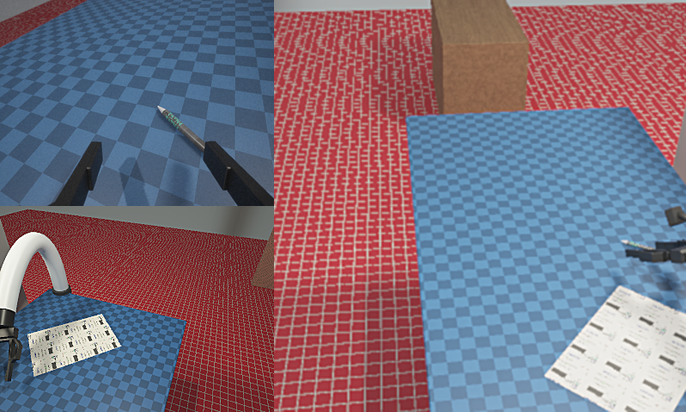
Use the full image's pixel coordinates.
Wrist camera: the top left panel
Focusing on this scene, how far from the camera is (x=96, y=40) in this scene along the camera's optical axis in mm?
350

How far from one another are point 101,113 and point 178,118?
9.6 cm

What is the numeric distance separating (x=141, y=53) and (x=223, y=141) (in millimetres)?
200

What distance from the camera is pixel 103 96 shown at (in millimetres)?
218

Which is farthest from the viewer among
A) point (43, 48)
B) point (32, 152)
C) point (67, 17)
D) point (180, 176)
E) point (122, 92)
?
point (67, 17)

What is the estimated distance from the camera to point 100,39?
351mm

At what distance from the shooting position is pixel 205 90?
0.20 m

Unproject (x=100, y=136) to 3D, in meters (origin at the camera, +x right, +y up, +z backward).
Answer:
(-0.041, -0.038, -0.174)

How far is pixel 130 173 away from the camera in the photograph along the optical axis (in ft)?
0.47

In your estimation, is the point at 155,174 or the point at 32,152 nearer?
the point at 155,174

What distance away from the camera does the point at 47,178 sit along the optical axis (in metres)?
0.15

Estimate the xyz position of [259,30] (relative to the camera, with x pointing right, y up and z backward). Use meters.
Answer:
(0.227, 0.134, -0.285)

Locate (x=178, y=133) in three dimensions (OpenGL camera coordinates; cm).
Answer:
(4.4, -3.2, -16.4)

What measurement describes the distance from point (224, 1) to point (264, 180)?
46.1 cm

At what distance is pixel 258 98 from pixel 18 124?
0.30 m

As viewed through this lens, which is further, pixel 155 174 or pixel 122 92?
pixel 122 92

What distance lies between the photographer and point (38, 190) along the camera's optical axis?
143mm

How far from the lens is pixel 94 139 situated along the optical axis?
17.2cm

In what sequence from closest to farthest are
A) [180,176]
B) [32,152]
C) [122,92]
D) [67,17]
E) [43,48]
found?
[180,176] → [32,152] → [122,92] → [43,48] → [67,17]

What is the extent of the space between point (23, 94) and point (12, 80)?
0.195 ft

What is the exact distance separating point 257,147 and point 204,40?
0.21m

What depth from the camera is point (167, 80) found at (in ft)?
0.73
